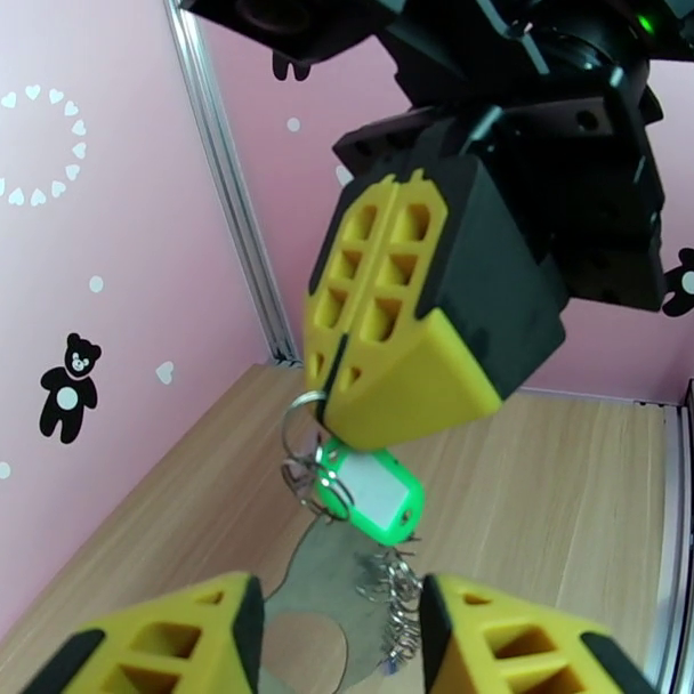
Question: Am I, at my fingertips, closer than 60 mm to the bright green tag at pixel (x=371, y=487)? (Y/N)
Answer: Y

